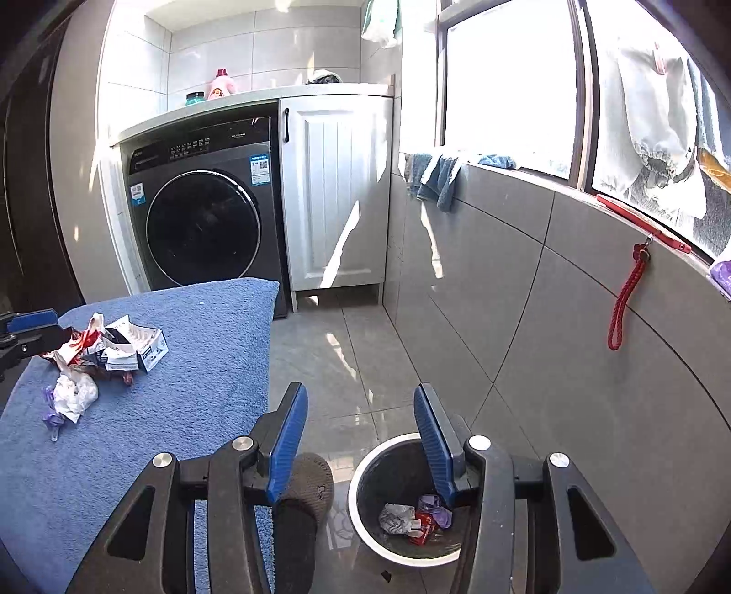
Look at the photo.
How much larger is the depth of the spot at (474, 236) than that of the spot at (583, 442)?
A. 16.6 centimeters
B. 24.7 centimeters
B.
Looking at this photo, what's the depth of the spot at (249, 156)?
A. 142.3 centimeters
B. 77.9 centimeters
B.
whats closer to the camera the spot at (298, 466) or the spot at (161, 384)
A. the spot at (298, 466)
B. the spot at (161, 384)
B.
